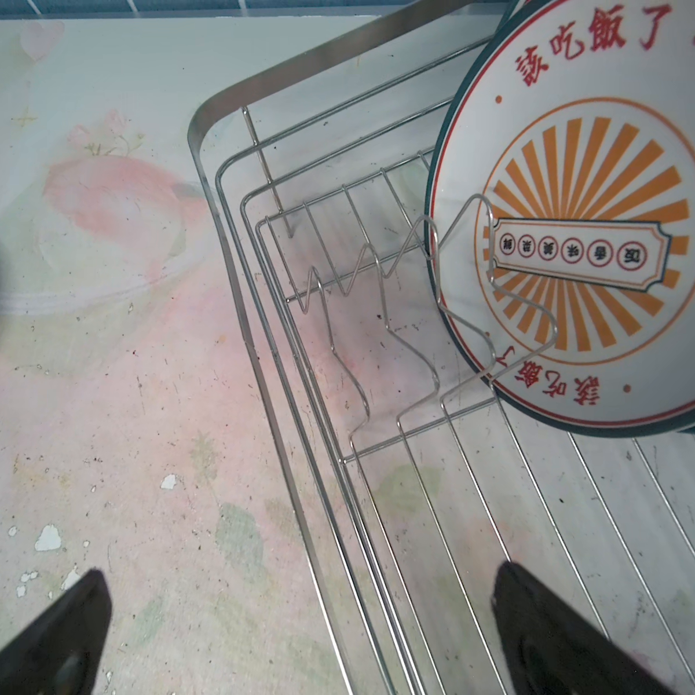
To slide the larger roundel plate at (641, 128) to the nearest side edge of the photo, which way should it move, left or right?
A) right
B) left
A
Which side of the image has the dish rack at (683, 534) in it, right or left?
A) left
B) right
B
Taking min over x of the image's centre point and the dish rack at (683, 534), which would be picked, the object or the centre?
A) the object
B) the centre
B
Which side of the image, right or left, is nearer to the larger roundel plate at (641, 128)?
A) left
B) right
B
